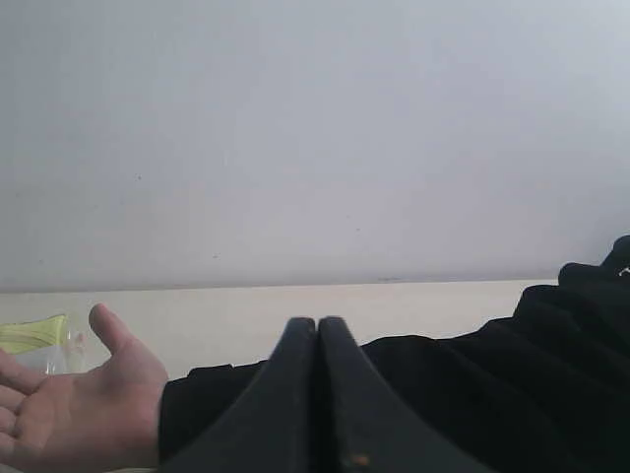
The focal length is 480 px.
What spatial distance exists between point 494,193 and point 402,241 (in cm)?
15.3

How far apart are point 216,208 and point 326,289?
20.3 cm

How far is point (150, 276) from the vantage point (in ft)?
2.447

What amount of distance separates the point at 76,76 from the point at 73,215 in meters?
0.196

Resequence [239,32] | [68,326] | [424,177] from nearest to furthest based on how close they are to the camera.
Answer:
[68,326] < [239,32] < [424,177]

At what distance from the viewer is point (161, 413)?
28.5 cm

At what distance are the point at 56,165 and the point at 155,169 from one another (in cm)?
13.2

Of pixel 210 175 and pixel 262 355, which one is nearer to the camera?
pixel 262 355

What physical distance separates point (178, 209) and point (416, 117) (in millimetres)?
367

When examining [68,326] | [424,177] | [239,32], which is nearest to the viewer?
[68,326]

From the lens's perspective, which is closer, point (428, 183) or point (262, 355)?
point (262, 355)

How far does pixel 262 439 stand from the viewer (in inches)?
2.68

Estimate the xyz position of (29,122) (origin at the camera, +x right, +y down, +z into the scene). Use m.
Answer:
(-0.381, -0.127, 0.657)

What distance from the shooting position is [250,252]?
2.439ft

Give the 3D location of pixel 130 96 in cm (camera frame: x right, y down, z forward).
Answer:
(-24.5, -16.2, 65.4)

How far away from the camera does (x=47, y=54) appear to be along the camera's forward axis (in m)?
0.629

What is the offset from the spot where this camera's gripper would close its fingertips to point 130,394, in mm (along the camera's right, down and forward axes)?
(-112, 73, 175)

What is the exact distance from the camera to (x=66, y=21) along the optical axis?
0.618 m

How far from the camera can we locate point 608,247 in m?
0.765

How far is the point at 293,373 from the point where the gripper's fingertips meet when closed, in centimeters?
3.3

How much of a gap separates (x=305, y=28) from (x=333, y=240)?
304 millimetres

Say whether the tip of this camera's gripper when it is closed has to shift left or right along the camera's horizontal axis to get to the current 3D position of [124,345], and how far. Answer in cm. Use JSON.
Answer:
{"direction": "left", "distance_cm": 12.7}

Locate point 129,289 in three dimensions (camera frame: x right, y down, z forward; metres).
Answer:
(-0.283, 0.110, 0.750)

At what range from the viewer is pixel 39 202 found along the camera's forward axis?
0.695 meters

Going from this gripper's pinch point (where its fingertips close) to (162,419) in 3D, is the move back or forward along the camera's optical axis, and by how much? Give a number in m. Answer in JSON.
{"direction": "forward", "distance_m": 0.163}

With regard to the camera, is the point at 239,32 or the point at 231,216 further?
the point at 231,216

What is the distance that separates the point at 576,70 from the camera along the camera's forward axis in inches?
26.11
